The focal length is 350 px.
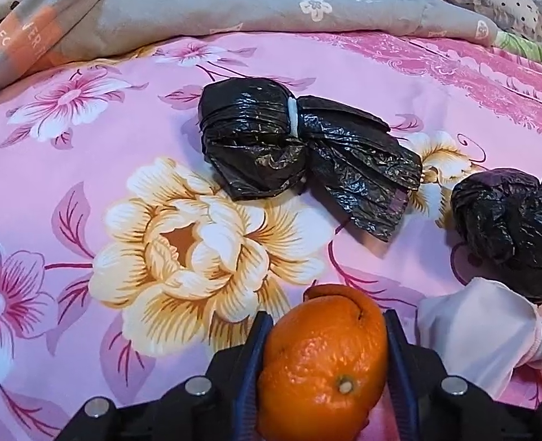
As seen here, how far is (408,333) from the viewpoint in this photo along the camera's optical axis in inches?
5.06

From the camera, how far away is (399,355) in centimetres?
8.8

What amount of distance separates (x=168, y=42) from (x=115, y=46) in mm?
54

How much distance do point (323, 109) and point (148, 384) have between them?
0.152m

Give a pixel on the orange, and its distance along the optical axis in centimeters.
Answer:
(324,373), 8.5 centimeters

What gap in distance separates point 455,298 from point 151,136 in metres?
0.178

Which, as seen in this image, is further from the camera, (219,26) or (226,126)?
(219,26)

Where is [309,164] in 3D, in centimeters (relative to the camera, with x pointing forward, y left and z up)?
(17.6, -2.0, 2.9)

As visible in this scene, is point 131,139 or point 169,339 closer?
point 169,339

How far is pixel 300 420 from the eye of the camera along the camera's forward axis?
0.265 feet

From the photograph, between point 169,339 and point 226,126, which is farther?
point 226,126

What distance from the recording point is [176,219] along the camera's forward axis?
15.7 centimetres

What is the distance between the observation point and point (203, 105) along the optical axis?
0.569 feet

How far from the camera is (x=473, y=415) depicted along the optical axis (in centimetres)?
5.9

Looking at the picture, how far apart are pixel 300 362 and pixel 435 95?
28.8 centimetres

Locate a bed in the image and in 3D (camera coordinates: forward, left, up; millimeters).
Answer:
(44, 181), at (155, 122, 21)

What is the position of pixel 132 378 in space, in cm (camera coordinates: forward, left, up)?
(10.2, 4.9, -5.2)

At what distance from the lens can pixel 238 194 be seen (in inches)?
6.72

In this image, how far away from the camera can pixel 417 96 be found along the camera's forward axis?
27.6 cm
